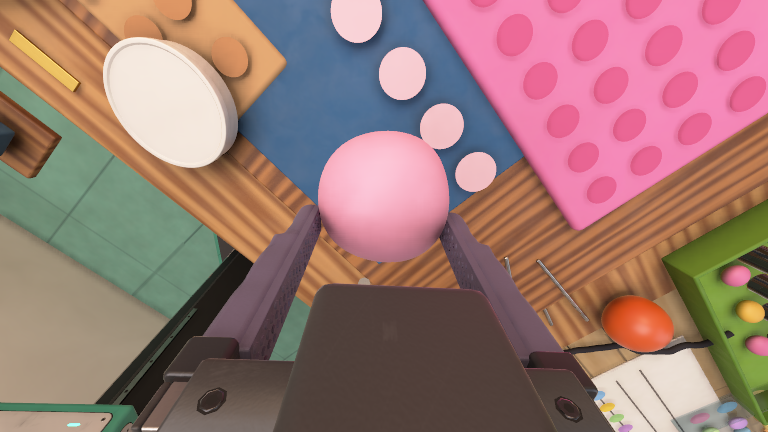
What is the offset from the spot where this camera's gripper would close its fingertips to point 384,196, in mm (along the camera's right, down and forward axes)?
(2, -13, -34)

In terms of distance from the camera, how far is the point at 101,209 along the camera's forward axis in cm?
123.5

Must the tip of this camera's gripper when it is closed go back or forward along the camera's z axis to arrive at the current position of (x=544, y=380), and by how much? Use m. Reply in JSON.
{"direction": "back", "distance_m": 0.110}

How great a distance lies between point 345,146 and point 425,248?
0.234ft

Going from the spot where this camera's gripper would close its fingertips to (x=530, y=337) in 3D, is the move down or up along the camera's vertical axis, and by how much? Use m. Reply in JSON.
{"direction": "down", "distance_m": 0.033}

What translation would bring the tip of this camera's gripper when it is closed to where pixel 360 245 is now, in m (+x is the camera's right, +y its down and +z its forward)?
(-0.011, 0.012, -0.021)

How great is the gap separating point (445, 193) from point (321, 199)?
0.07m

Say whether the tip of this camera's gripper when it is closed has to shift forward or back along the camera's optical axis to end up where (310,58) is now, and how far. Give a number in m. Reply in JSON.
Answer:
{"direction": "forward", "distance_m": 0.187}

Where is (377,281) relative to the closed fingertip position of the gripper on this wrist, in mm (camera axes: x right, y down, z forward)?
(-10, 117, 340)

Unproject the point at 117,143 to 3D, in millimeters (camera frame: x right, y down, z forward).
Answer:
(-391, -106, 406)

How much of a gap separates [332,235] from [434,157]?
2.74 inches

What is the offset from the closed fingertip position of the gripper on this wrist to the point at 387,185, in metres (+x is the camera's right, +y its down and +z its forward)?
(0.003, -0.018, -0.034)

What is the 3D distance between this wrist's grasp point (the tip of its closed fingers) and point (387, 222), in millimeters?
31

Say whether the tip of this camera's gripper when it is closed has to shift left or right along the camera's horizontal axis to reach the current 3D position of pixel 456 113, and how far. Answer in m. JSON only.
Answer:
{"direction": "right", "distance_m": 0.099}

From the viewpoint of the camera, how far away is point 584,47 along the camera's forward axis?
34.3cm

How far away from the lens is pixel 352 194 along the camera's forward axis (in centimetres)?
13.7

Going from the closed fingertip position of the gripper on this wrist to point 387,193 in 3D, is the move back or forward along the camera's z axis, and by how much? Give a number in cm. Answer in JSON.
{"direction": "back", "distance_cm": 3.4}

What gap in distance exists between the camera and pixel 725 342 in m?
0.52

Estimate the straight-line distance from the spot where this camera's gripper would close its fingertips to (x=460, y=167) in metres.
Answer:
0.27

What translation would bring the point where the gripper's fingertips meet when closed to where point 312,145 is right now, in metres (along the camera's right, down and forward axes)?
(-0.102, -0.105, 0.232)
